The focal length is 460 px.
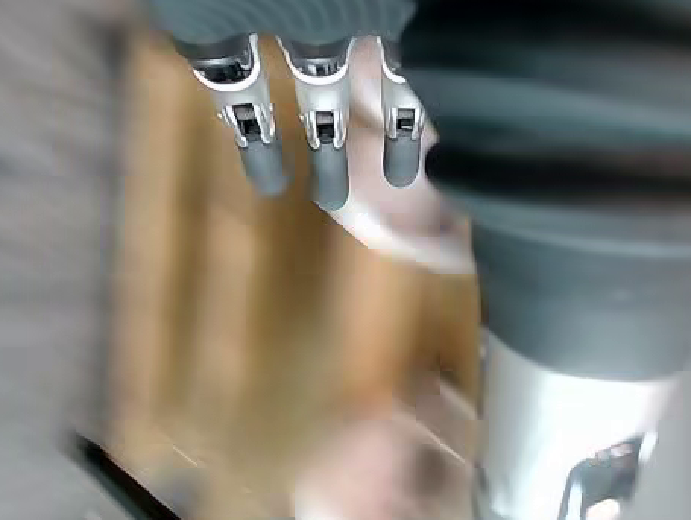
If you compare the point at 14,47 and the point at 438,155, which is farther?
the point at 14,47

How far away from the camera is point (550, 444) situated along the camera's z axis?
7.8 centimetres

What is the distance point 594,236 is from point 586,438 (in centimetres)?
3.9

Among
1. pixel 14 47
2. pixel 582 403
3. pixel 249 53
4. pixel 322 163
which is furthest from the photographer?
pixel 14 47

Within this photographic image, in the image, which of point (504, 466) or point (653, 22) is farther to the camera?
point (504, 466)

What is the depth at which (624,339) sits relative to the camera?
0.07 meters

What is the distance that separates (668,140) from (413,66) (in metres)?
0.03

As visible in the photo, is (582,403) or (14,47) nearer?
(582,403)

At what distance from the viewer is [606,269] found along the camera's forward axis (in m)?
0.06

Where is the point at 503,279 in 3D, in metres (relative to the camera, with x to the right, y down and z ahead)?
(0.024, 0.003, 0.069)

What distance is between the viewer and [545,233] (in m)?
0.06

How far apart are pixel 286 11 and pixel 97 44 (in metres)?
0.66

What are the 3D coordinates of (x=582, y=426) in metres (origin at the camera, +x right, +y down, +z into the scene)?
(0.039, 0.027, 0.074)

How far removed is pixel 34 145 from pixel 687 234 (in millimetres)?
675

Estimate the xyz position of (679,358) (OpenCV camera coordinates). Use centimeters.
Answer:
(5.0, 1.5, 6.8)

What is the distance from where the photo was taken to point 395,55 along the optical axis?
0.06m

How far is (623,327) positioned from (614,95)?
0.03 metres

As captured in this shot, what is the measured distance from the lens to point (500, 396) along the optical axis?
7.9 cm

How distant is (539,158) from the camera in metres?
0.06

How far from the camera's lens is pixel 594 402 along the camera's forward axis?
0.234ft

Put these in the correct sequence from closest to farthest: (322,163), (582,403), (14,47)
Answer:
(582,403)
(322,163)
(14,47)

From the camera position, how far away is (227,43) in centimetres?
8.9

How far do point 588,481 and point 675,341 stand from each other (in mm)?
34
